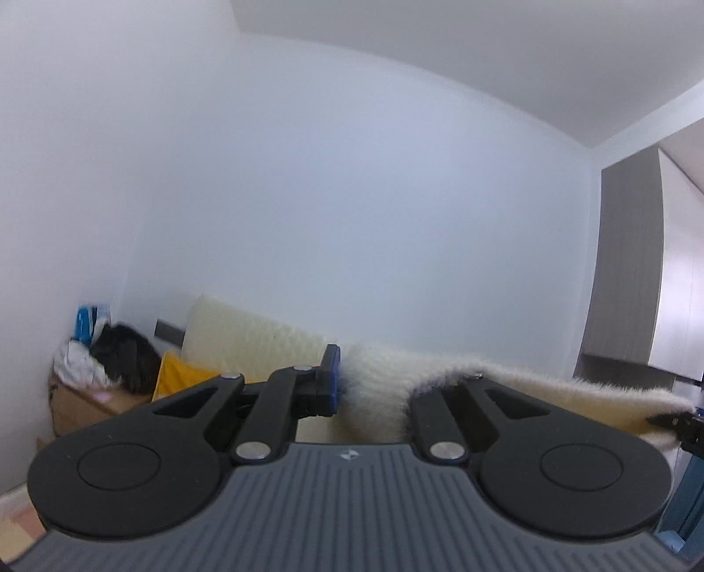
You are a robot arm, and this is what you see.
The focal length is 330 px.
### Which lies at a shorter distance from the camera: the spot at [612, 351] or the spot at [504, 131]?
The spot at [612, 351]

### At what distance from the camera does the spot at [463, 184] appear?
Approximately 4.8 feet

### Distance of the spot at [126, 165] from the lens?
Approximately 3.8 feet

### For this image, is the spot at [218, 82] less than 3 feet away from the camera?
Nope

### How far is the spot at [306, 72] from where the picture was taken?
Approximately 4.8 feet

